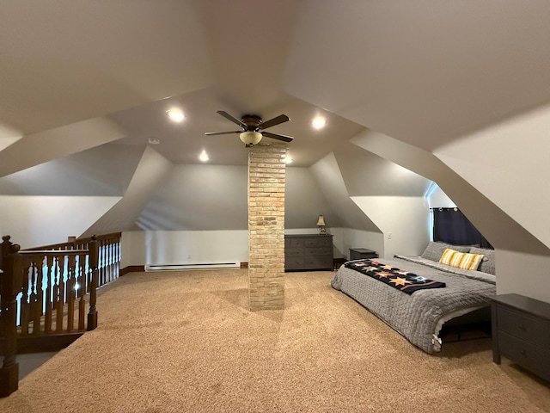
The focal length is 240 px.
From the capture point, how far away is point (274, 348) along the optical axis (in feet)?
8.16

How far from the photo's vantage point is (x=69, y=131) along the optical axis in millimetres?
2512

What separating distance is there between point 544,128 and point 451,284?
2266mm

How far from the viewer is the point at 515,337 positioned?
203 centimetres

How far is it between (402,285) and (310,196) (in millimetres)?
3265

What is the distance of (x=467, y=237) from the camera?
4.40m

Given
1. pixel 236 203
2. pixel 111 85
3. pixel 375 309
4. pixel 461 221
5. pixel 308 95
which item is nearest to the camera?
pixel 111 85

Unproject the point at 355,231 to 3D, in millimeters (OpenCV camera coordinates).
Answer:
(2106, 642, 6203)

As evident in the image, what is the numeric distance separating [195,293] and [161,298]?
0.55 meters

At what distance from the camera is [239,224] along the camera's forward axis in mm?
6309

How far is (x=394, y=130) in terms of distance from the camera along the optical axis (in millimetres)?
2070

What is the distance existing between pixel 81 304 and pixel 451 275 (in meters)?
4.93

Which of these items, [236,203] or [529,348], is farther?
[236,203]

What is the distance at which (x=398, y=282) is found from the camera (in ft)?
10.0

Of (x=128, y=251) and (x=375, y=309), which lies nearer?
(x=375, y=309)

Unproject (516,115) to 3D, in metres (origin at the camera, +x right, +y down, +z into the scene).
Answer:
(1.42, -0.53, 1.39)

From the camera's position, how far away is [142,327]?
2.97m

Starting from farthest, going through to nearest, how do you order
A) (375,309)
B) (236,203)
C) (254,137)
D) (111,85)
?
(236,203) > (375,309) > (254,137) > (111,85)

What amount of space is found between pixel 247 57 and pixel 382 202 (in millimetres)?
4346

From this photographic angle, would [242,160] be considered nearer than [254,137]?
No

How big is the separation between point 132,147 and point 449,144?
405 cm

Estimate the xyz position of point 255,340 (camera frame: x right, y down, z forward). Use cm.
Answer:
(-22, 149, 264)

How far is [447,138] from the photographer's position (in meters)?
1.85
